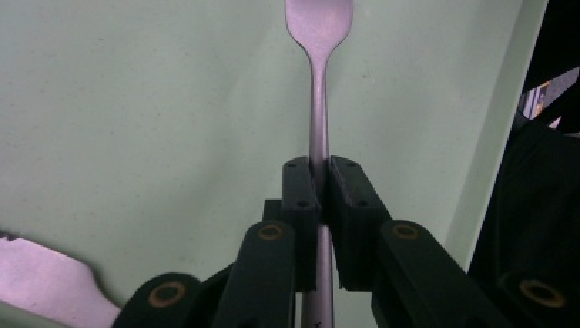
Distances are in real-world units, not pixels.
Euclidean the spot at (422,93)–the spot at (354,137): 0.05 metres
the spot at (354,137) camera depth: 0.16 metres
closest between the spot at (395,123) and the spot at (281,294): the spot at (281,294)
